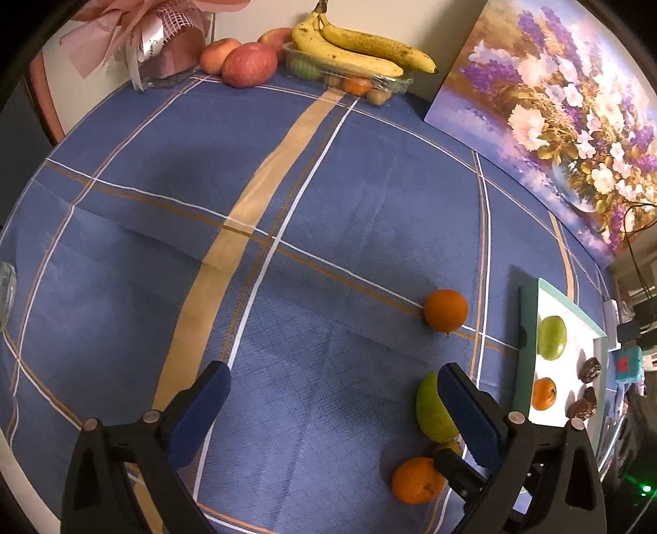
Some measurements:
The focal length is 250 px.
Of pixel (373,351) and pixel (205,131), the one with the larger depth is pixel (205,131).
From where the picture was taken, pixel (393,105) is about 299 mm away.
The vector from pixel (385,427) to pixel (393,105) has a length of 405 mm.
